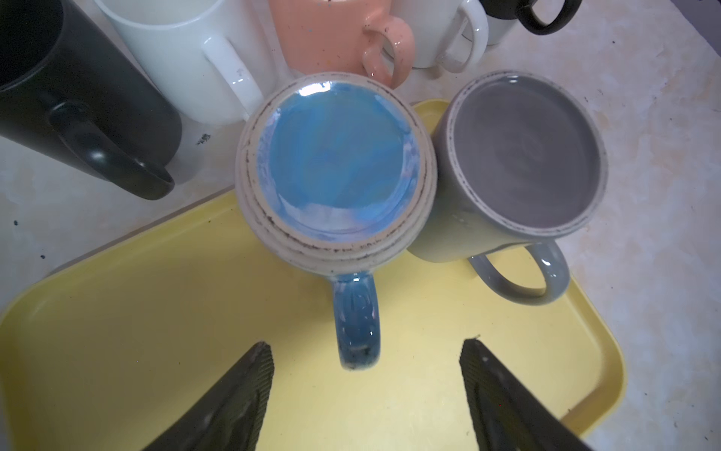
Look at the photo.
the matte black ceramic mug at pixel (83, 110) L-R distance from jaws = Left: 0.150 metres.
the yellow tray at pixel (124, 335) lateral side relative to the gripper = Left.
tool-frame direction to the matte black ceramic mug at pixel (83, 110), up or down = Up.
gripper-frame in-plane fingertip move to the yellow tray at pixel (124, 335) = Left: 0.167 metres / down: 0.062 metres.
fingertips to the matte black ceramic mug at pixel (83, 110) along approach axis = 0.085 metres.
